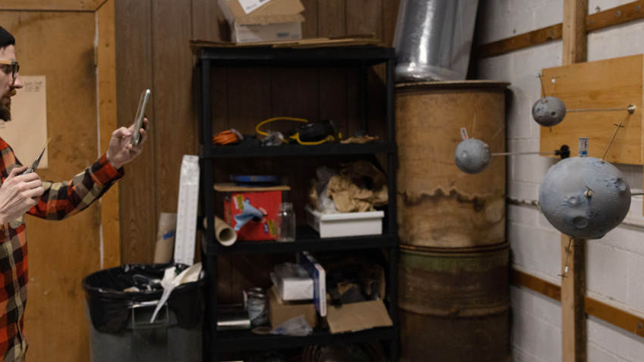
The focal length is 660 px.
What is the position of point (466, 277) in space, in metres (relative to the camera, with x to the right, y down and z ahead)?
(0.65, 0.43, 2.97)

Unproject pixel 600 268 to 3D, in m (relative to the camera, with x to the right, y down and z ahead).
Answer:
(1.05, 0.33, 2.54)

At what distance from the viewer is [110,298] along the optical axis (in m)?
2.57

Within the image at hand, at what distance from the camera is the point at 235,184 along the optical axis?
3078 mm

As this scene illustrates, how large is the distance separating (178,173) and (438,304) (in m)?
1.39

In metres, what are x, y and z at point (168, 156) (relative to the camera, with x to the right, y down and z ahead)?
(-0.75, -0.12, 3.21)

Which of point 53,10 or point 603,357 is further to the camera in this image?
point 53,10

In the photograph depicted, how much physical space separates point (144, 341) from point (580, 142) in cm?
179

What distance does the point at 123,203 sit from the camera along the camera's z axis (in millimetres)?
3182

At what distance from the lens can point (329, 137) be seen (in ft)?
9.94

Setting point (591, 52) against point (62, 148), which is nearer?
point (591, 52)

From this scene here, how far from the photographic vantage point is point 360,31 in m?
3.41

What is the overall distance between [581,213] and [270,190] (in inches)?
70.2

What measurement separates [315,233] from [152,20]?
4.22 feet

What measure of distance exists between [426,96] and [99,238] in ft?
5.53

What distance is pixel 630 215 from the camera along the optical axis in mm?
2371

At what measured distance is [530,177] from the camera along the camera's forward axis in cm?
298

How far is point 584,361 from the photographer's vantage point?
264 cm

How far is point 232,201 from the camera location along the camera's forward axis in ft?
9.52

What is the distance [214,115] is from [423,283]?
1.29m
